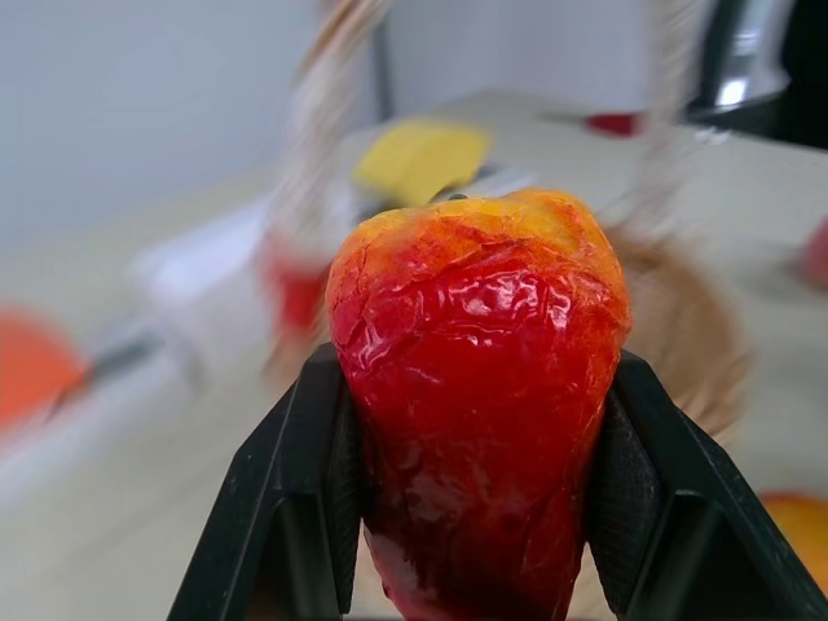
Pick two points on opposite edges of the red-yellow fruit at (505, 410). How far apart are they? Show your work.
Real size: about 3.3 cm
Edges: (363, 429), (604, 397)
Size in the image = sqrt((604 - 363)^2 + (429 - 397)^2) = 243 px
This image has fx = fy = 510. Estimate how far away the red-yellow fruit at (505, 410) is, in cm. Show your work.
Depth = focal length * real size / size in the image = 510 * 3.3 / 243 = 6.9 cm
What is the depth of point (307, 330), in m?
0.170
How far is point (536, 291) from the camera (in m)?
0.065
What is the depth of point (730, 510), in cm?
5.8
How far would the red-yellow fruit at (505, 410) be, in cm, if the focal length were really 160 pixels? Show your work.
Depth = focal length * real size / size in the image = 160 * 3.3 / 243 = 2.2 cm
